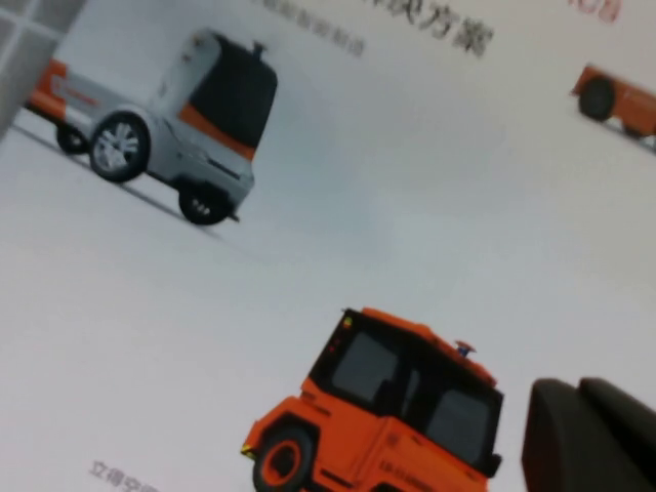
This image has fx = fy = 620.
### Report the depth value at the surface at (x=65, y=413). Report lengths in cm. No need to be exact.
That's 18 cm.

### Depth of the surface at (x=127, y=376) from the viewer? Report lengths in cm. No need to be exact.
Somewhere near 18 cm.

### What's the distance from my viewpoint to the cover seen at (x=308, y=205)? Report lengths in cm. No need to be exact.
About 18 cm.

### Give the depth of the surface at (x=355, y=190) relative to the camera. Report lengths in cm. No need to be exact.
The depth is 18 cm.

